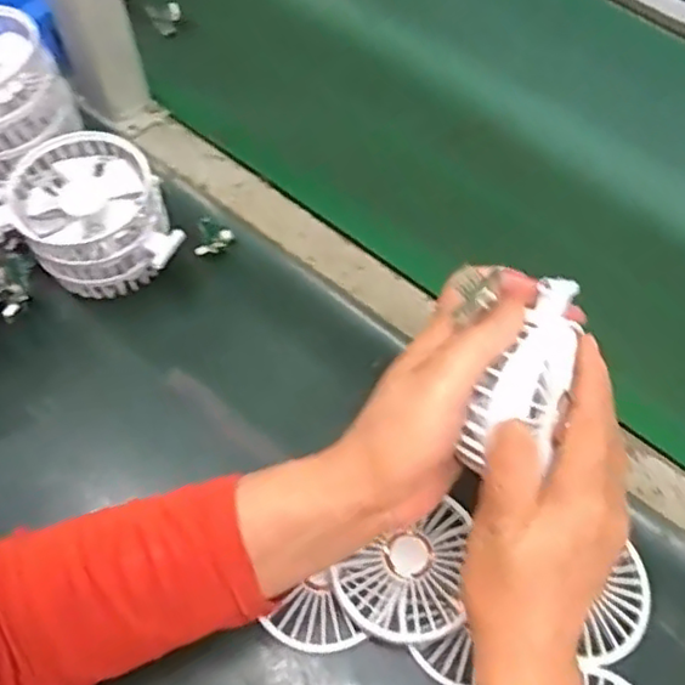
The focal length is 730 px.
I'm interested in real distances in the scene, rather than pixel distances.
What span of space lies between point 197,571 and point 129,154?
28.8cm

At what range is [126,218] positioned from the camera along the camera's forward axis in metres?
0.49

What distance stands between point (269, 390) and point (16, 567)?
0.20 meters

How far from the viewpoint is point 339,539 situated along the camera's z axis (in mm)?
348

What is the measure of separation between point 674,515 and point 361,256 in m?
0.27

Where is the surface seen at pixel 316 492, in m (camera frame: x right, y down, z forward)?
(-0.011, 0.068, 0.339)

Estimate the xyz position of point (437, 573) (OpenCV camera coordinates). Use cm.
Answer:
(5.5, 13.1, 42.1)

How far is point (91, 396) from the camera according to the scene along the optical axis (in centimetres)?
51.8

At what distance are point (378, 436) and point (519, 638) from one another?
104 millimetres

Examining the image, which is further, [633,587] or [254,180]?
[254,180]

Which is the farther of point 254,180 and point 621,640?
point 254,180

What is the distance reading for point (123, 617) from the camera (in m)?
0.36

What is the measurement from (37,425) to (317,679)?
0.823ft

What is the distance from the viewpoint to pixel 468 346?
12.98 inches

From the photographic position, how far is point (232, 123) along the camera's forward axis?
2.121 ft

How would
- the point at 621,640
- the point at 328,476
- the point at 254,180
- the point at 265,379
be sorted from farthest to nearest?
the point at 254,180
the point at 265,379
the point at 621,640
the point at 328,476

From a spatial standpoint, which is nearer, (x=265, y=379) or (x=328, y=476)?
(x=328, y=476)

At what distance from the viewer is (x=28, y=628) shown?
0.34 m

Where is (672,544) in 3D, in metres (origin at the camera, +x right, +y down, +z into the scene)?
(0.198, 0.121, 0.437)

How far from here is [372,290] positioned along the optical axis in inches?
21.06

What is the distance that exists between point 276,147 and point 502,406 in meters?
0.40

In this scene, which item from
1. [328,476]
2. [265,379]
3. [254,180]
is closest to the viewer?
[328,476]

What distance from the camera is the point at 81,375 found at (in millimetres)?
521
